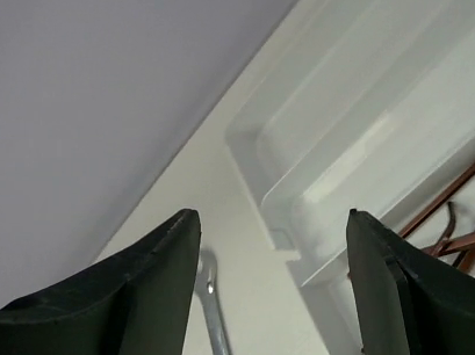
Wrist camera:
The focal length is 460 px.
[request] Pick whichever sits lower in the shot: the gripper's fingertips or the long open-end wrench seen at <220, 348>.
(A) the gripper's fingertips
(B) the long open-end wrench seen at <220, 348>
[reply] B
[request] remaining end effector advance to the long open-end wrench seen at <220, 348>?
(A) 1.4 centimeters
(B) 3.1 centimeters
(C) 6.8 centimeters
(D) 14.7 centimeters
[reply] C
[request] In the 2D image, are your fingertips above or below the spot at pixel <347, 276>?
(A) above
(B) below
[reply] A
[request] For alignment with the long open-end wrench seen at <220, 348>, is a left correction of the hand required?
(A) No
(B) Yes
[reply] B
